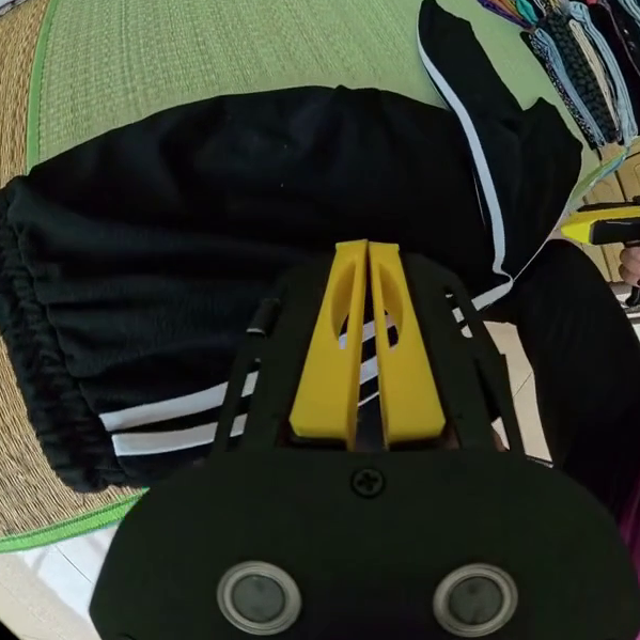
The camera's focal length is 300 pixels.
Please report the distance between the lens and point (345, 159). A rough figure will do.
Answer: I'd estimate 10 in.
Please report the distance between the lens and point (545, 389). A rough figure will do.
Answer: I'd estimate 18 in.
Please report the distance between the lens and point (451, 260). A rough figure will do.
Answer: I'd estimate 12 in.
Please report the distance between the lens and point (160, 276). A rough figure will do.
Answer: I'd estimate 7 in.
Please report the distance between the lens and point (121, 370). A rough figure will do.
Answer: I'd estimate 7 in.
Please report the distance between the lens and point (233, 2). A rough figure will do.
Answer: I'd estimate 10 in.
